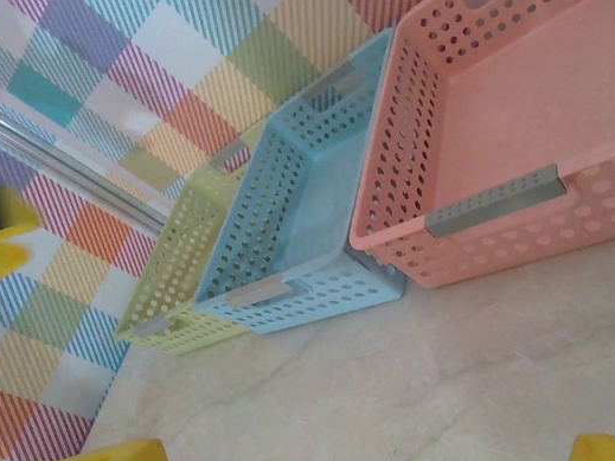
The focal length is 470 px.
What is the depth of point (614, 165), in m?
0.218
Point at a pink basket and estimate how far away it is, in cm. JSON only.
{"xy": [574, 98], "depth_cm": 35.9}
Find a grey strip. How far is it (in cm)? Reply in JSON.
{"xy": [537, 187], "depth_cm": 23.4}
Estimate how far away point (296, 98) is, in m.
0.563
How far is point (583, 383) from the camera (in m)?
0.253
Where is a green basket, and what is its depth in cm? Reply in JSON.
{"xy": [160, 321], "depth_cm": 50.7}
